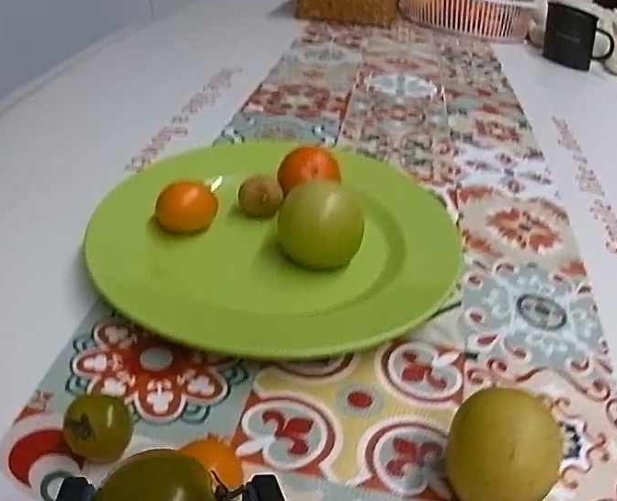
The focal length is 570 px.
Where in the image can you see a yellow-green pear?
[503,451]

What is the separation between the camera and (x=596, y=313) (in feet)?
1.041

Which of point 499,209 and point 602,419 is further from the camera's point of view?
point 499,209

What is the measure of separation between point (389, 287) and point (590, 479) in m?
0.142

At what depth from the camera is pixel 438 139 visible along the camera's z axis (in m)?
0.499

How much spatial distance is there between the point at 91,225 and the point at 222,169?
0.352 ft

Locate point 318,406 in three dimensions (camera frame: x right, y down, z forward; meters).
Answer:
(0.006, 0.069, 0.246)

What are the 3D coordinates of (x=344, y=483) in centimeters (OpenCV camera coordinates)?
(1.7, 9.2, 21.5)

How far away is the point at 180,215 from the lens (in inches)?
12.90

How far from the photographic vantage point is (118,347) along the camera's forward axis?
0.874ft

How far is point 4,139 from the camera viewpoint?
0.485 meters

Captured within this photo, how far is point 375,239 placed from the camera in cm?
34.7

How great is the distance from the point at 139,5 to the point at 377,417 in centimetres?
192.2

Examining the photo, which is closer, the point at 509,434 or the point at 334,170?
the point at 509,434

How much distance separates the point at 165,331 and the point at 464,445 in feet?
0.455

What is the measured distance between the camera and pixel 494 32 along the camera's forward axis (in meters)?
0.879

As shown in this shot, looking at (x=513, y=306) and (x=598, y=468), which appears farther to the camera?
(x=513, y=306)

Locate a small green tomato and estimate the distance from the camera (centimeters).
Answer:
(98, 426), 20.0 centimeters

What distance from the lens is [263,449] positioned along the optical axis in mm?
225
